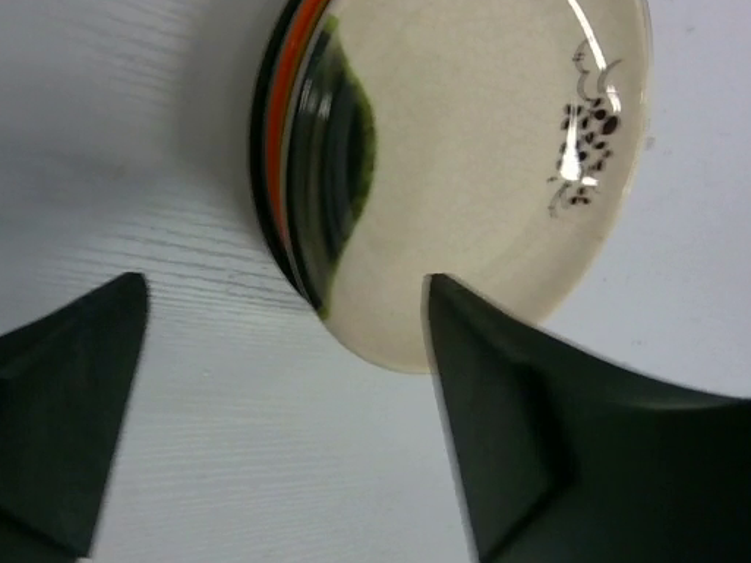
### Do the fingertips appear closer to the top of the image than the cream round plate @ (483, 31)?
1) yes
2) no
2)

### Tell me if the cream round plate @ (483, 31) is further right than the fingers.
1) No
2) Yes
2)

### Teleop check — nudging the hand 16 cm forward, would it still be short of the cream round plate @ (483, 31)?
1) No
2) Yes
1)

